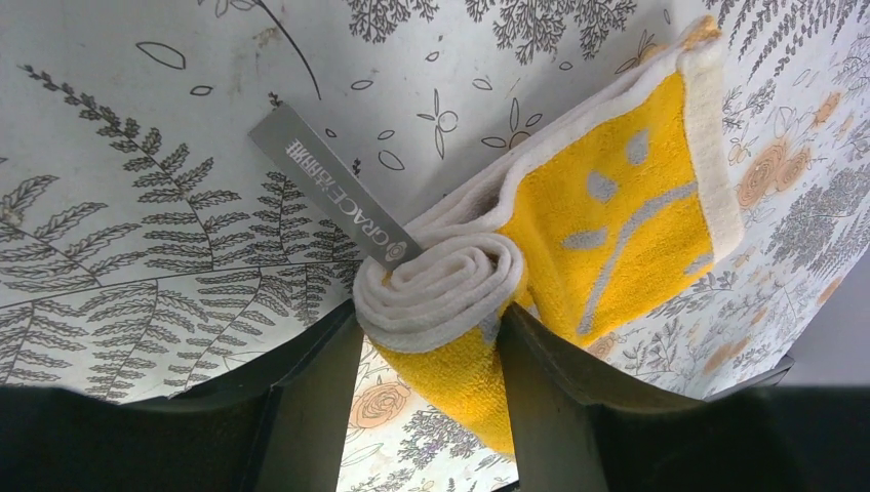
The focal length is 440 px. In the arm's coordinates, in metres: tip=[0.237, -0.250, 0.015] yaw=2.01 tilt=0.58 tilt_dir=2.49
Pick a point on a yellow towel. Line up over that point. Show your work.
Yellow towel: at (593, 222)
Going straight down, the gripper lands at: (429, 307)
Error right in the picture ≈ 0.066 m
Error up in the picture ≈ 0.016 m
Picture right, in the arm's axes = (cos(yaw), sin(yaw)) = (cos(2.01), sin(2.01)) = (-0.425, 0.905)
Picture up, in the arm's axes = (-sin(yaw), cos(yaw)) = (-0.905, -0.425)
Move = error right × picture right + error up × picture up = 0.066 × (-0.425, 0.905) + 0.016 × (-0.905, -0.425) = (-0.043, 0.053) m
Goal = tip + move = (0.237, -0.250) + (-0.043, 0.053) = (0.194, -0.197) m
Distance to move = √((-0.043)² + 0.053²) = 0.068 m
Lined up to begin with (within 0.02 m)? 0.068 ≥ 0.02, so no
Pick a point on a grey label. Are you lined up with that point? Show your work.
Grey label: at (285, 137)
Going straight down, the gripper lands at: (429, 307)
Error right in the picture ≈ -0.034 m
Error up in the picture ≈ 0.062 m
Picture right, in the arm's axes = (cos(yaw), sin(yaw)) = (cos(2.01), sin(2.01)) = (-0.425, 0.905)
Picture up, in the arm's axes = (-sin(yaw), cos(yaw)) = (-0.905, -0.425)
Move = error right × picture right + error up × picture up = -0.034 × (-0.425, 0.905) + 0.062 × (-0.905, -0.425) = (-0.042, -0.057) m
Goal = tip + move = (0.237, -0.250) + (-0.042, -0.057) = (0.195, -0.307) m
Distance to move = √((-0.042)² + (-0.057)²) = 0.071 m
Lined up (within 0.02 m)? 0.071 ≥ 0.02, so no
